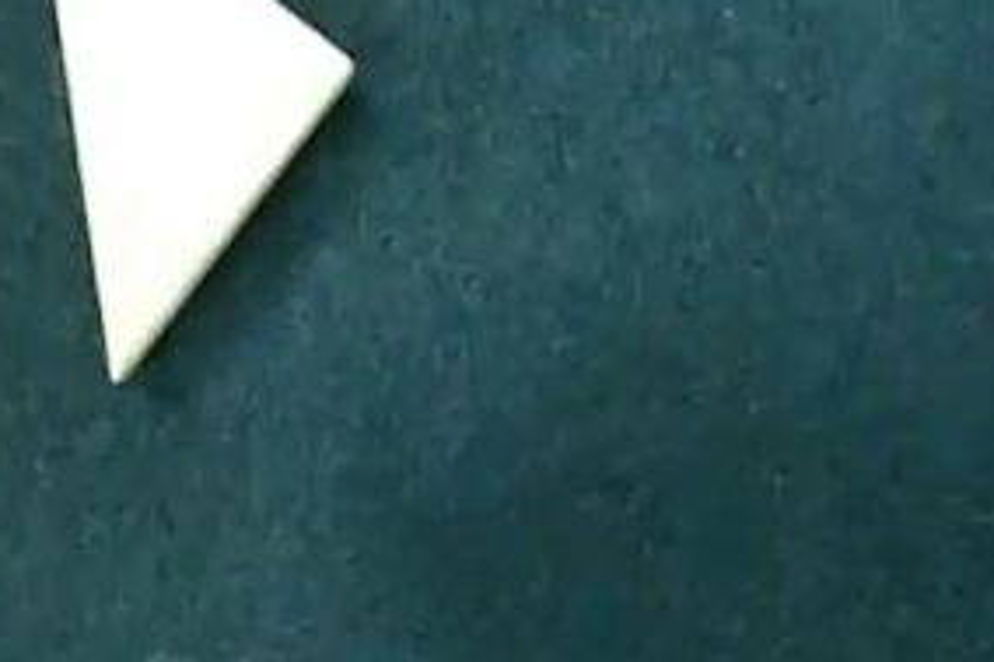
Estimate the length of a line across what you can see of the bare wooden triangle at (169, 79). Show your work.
Physical span ≈ 2.4 cm
Endpoints: (64, 96), (344, 53)
Apparent span = √((344 − 64)² + (96 − 53)²) = 283 px
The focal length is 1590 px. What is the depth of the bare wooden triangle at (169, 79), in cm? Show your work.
Distance from the camera = focal length × physical span / apparent span = 1590 × 2.4 / 283 = 13.5 cm
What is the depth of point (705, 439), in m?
0.147
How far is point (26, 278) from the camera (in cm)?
14.6
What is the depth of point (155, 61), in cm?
13.6
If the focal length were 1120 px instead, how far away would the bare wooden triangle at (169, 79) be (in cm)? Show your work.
Distance from the camera = focal length × physical span / apparent span = 1120 × 2.4 / 283 = 9.5 cm
